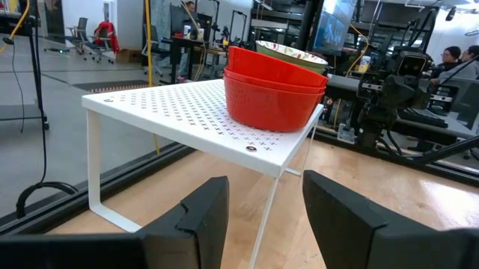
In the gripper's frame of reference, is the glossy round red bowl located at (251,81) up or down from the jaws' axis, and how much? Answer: up 2.5 centimetres
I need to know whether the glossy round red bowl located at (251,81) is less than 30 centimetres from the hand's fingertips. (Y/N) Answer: Y
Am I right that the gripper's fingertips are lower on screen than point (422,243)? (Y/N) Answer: N
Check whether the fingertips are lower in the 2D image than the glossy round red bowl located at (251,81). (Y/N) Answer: Y
